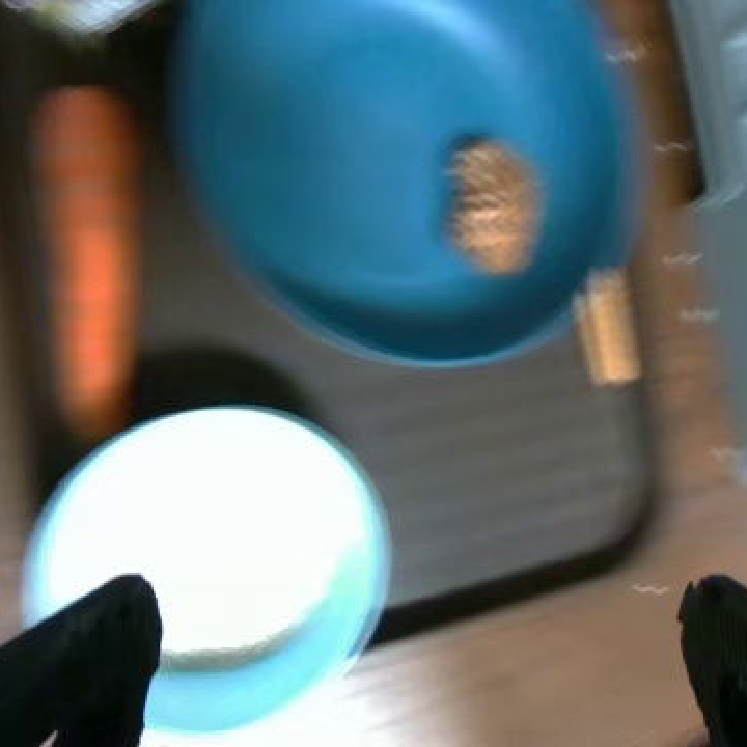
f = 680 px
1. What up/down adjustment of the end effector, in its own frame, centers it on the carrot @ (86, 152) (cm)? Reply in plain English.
Move 3.6 cm up.
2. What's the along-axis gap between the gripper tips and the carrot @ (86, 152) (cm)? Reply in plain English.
19.4 cm forward.
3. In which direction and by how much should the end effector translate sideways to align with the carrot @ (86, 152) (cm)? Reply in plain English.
Something like 12.9 cm left.
